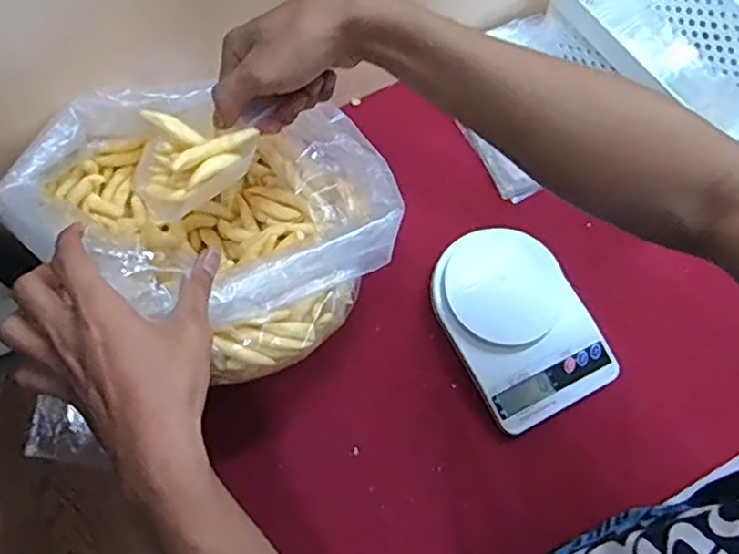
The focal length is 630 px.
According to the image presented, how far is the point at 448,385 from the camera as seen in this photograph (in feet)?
1.993

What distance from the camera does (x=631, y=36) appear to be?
0.729m

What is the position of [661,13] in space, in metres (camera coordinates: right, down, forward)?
(0.334, -0.302, 0.736)

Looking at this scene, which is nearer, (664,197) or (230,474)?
(664,197)

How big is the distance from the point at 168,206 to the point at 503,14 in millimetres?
450

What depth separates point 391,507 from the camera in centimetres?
55.6

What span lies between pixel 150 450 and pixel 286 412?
0.244m

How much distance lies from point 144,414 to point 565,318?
41.8 cm

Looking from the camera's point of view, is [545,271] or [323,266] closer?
[323,266]

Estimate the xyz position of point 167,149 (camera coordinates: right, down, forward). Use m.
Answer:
(-0.135, -0.085, 0.419)

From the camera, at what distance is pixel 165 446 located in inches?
12.95

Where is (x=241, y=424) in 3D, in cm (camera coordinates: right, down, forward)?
(-11.1, 12.8, 55.0)

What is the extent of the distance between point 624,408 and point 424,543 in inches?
9.49

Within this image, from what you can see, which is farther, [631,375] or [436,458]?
[631,375]

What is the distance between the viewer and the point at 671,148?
35.1 cm

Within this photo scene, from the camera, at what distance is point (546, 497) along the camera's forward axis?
58.1 cm

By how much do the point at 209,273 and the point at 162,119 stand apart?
0.107m

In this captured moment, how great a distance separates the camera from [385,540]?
0.544m

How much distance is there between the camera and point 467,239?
0.616m

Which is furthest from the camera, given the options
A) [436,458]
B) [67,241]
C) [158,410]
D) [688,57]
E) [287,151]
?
[688,57]

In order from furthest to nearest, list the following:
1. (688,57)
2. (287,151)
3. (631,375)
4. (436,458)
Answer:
(688,57)
(631,375)
(436,458)
(287,151)

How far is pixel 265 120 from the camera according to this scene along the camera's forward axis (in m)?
0.436

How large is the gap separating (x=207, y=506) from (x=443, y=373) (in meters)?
0.322
